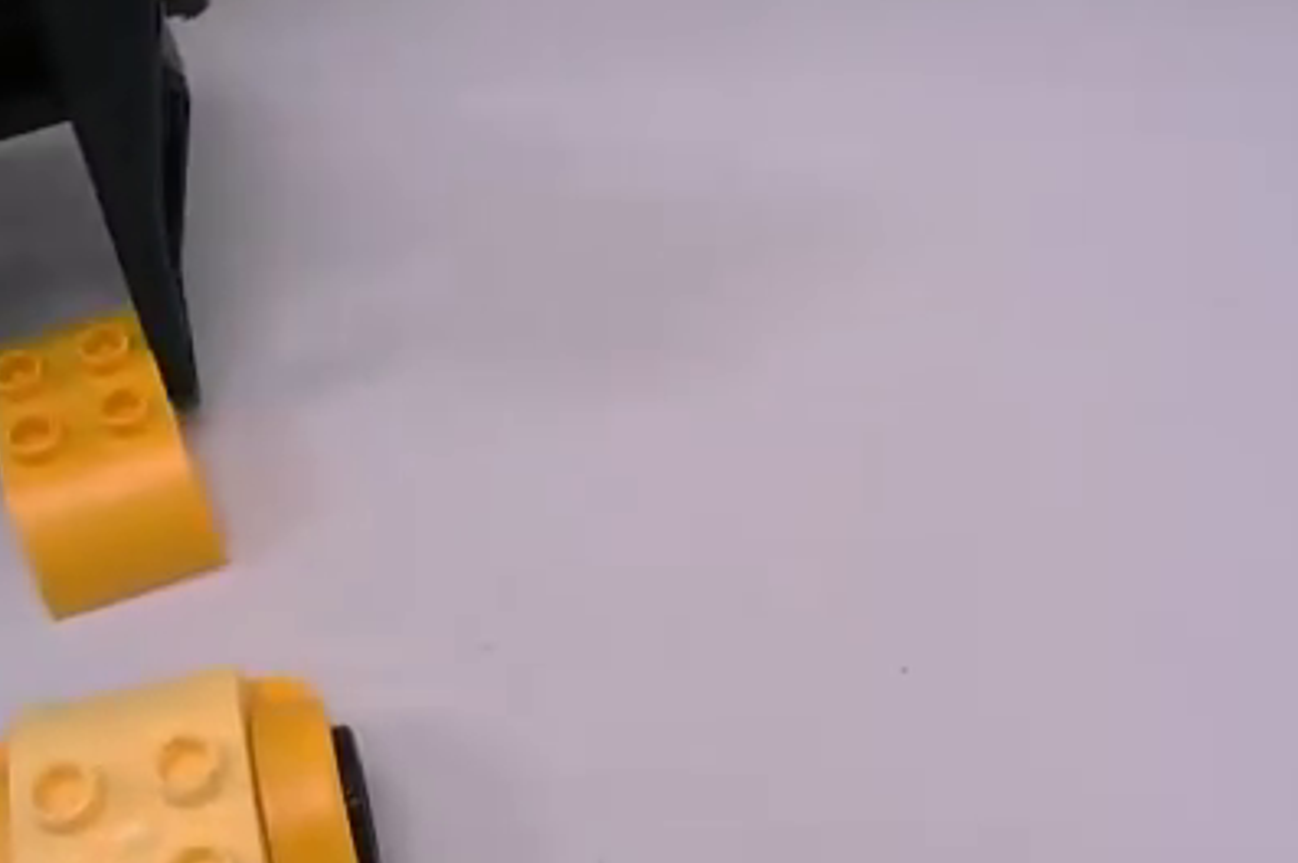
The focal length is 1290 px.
| width (the held block located at x=96, y=469) | 0.032 m |
| the held block located at x=96, y=469 size along longest axis | 0.054 m |
